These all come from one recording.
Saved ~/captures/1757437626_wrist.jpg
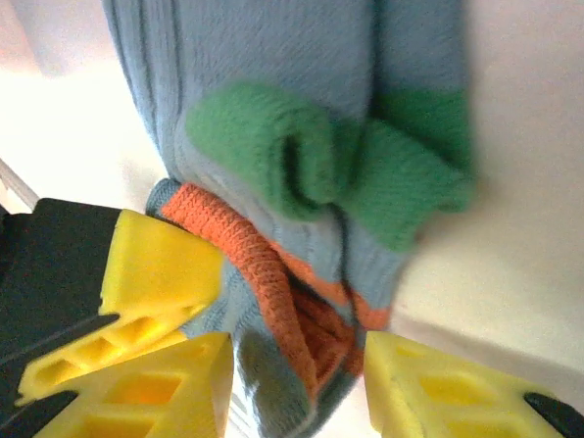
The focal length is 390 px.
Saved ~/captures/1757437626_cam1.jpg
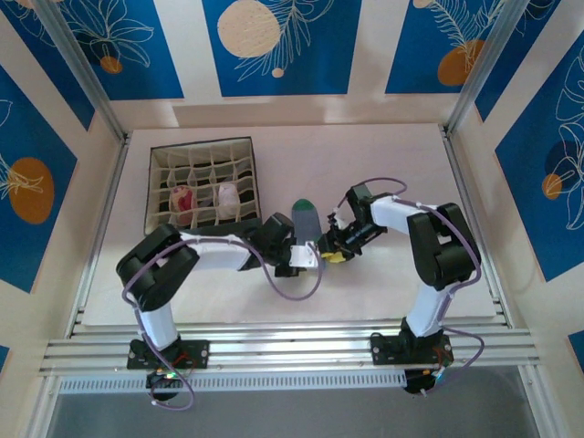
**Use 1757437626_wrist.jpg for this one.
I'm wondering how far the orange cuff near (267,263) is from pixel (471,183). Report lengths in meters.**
0.054 m

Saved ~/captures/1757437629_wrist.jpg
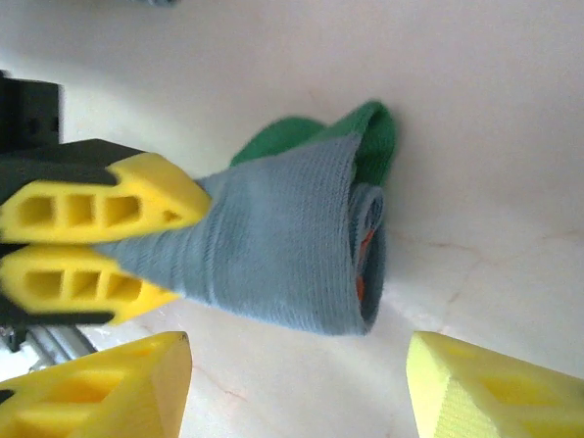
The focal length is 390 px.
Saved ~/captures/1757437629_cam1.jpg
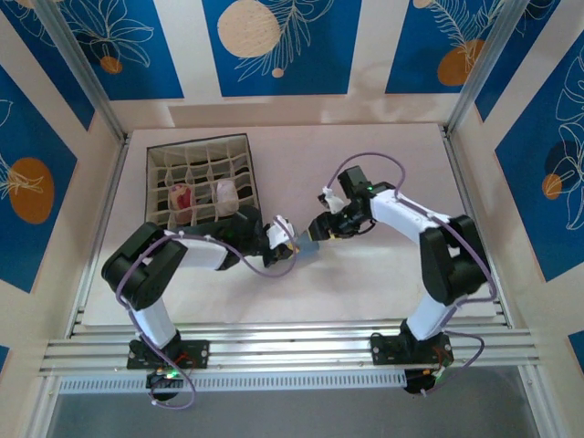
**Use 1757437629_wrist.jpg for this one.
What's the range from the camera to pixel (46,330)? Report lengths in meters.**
0.348 m

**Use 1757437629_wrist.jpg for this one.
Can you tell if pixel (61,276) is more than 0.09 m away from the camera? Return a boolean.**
true

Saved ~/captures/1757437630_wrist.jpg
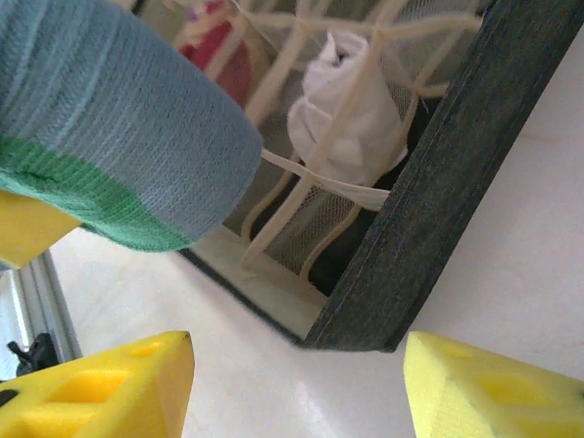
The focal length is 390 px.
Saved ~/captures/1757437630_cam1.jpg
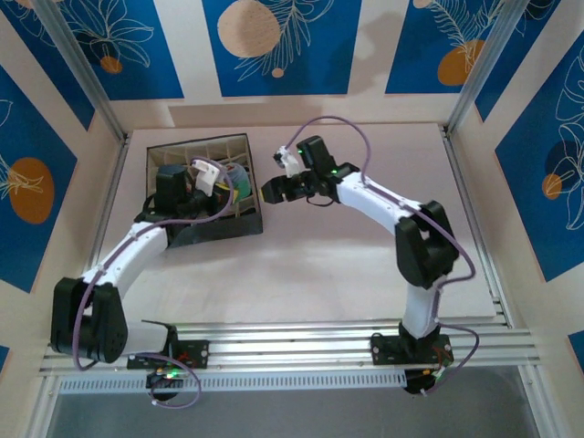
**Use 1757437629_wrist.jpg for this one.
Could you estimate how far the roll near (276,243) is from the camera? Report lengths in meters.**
0.119 m

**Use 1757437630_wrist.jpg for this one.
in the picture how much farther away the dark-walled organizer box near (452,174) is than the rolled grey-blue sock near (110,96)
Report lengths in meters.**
0.096 m

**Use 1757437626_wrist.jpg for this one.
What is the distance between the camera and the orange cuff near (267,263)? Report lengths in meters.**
0.102 m

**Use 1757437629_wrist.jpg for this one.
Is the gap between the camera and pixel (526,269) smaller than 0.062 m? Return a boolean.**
false

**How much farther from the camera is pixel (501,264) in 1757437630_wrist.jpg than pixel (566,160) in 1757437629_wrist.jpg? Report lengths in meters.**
0.100 m

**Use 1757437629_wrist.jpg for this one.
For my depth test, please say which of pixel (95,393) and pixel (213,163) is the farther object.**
pixel (213,163)

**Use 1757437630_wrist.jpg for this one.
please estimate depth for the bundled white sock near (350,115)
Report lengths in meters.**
0.214 m

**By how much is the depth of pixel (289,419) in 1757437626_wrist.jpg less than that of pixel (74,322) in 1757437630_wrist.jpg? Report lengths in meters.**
0.377 m

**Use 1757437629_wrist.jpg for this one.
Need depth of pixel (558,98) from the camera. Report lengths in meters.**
0.113 m

